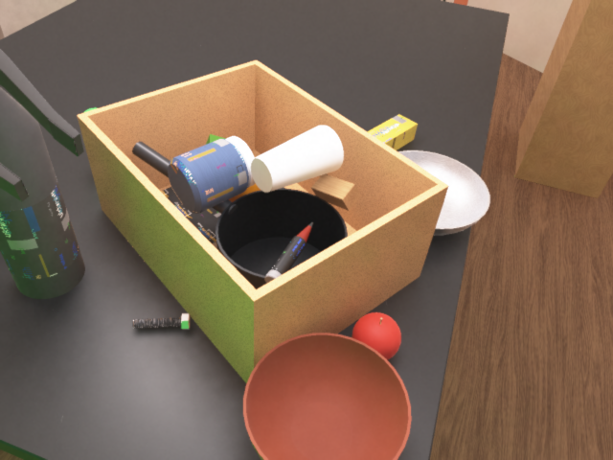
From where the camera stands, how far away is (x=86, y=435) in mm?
570

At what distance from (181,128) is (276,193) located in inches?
8.09

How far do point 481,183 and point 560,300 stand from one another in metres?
1.14

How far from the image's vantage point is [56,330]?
66.3 cm

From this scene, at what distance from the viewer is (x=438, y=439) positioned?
1.40 m

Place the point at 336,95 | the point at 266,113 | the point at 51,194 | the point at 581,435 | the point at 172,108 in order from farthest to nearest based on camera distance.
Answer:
1. the point at 581,435
2. the point at 336,95
3. the point at 266,113
4. the point at 172,108
5. the point at 51,194

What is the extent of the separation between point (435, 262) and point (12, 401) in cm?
58.0

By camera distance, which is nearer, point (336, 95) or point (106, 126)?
point (106, 126)

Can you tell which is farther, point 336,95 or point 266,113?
point 336,95

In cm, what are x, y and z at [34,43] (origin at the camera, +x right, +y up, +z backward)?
(-62.7, 42.9, -121.4)

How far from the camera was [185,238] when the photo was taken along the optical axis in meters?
0.58

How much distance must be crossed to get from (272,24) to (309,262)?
102.0 centimetres

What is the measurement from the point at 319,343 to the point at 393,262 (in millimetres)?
147

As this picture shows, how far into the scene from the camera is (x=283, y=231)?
31.23 inches

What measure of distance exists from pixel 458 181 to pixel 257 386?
51.7cm

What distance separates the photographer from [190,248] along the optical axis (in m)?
0.58

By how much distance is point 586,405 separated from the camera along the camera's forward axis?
4.944ft

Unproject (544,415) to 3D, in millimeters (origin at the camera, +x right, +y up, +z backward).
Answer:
(666, -518, -1476)

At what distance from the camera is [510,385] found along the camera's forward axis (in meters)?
1.54

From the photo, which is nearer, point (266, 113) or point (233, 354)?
point (233, 354)

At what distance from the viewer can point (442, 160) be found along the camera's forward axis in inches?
35.86

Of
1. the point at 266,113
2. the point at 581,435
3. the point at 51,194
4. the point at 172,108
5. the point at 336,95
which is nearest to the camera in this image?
the point at 51,194

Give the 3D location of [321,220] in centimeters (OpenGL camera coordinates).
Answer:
(2.1, 1.3, -75.1)
